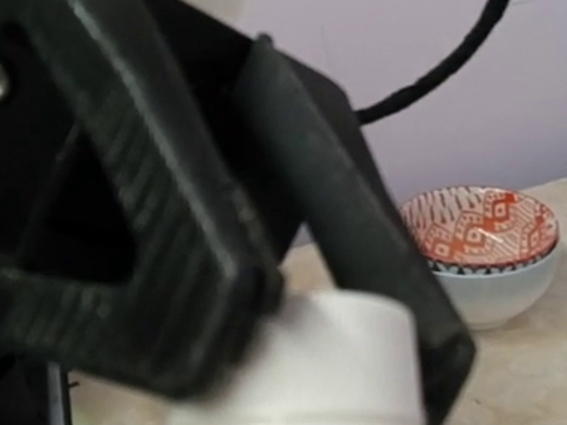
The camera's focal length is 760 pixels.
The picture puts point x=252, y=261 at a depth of 2.8 in.
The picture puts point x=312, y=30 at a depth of 26.4 in.
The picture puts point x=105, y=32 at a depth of 3.6 in.
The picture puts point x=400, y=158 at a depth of 29.4 in.
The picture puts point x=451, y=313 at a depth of 3.6 in.
